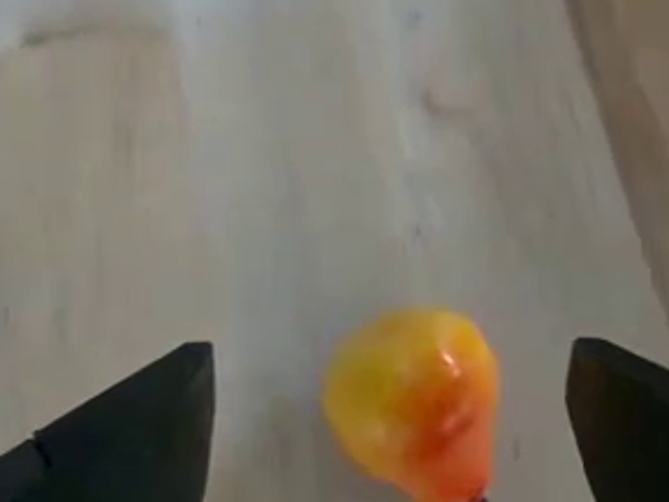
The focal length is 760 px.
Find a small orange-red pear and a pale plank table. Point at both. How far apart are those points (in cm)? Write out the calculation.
Small orange-red pear: at (415, 408), depth ≈ 12.1 cm
Pale plank table: at (19, 116), depth ≈ 16.5 cm
Gap in the image plane ≈ 9.9 cm
Depth gap = 16.5 - 12.1 = 4.4 cm
Straight-line distance = √(gap in the image plane² + depth gap²) = √(9.9² + 4.4²) = 10.8 cm
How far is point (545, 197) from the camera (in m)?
0.157
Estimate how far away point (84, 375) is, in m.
0.151
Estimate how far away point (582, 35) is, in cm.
16.6
